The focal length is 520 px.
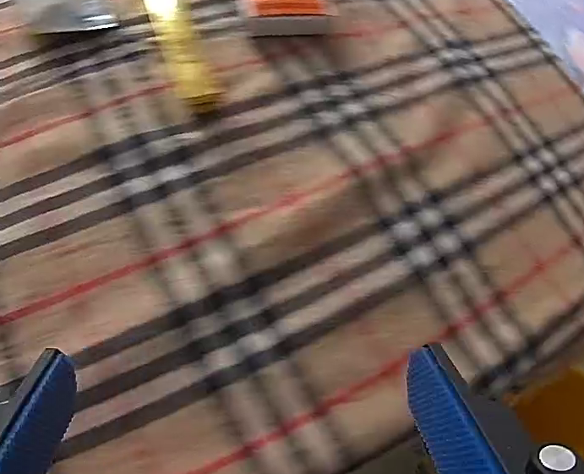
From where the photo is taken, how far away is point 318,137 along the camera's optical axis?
25.4 centimetres

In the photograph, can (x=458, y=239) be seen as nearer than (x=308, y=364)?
No

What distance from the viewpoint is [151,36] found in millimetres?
268

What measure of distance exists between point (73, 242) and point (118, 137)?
58mm

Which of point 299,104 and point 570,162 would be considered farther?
point 570,162

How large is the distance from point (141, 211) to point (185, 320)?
0.053 meters

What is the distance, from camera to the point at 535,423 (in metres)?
0.758

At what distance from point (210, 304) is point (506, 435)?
0.463 ft

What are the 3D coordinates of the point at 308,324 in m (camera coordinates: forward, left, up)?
(0.208, -0.007, -0.035)

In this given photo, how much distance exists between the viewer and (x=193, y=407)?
18.4 centimetres

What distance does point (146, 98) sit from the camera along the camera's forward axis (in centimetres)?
24.6

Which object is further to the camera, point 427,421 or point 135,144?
point 135,144

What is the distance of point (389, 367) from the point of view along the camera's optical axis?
0.206 metres

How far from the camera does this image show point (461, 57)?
310 mm

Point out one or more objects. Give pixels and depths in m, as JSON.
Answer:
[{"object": "plaid blanket", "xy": [161, 237], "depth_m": 0.214}, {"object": "crumpled silver wrapper", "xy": [64, 0], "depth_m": 0.255}, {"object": "white-and-orange box", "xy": [286, 2], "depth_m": 0.276}, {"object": "long yellow wrapper", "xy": [174, 34], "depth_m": 0.254}, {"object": "yellow bin", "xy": [571, 418], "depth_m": 0.686}]

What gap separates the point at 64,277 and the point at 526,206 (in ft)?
0.758

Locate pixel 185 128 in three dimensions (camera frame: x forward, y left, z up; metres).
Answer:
(0.242, 0.051, 0.052)

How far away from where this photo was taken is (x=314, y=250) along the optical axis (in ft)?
0.735
